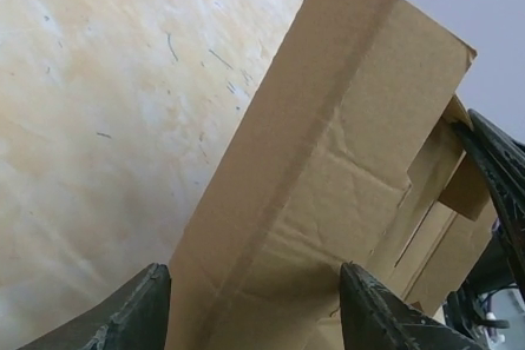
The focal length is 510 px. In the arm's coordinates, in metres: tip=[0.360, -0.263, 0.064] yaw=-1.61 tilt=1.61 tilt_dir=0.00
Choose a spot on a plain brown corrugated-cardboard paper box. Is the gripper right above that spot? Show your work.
Plain brown corrugated-cardboard paper box: at (326, 187)
Where the gripper would land: (252, 274)
Gap right in the image ≈ -0.002 m
Gap up in the image ≈ 0.014 m
Image right, in the arm's axes = (cos(yaw), sin(yaw)) = (cos(-1.61), sin(-1.61)) = (-0.039, -0.999)
Image up, in the arm's axes = (-sin(yaw), cos(yaw)) = (0.999, -0.039)
Move = gap right × image right + gap up × image up = -0.002 × (-0.039, -0.999) + 0.014 × (0.999, -0.039) = (0.014, 0.001) m
Target = tip + move = (0.360, -0.263) + (0.014, 0.001) = (0.374, -0.262) m
Length of the move = √(0.014² + 0.001²) = 0.014 m
Lined up (within 0.02 m)? 0.014 < 0.02, so yes
